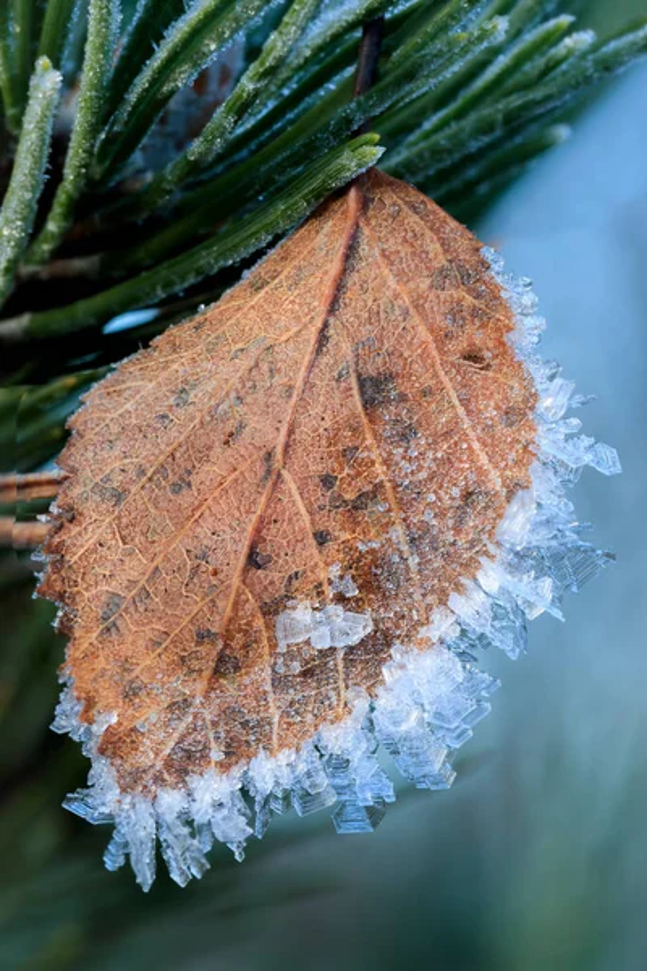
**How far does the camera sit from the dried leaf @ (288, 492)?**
~6.6 cm

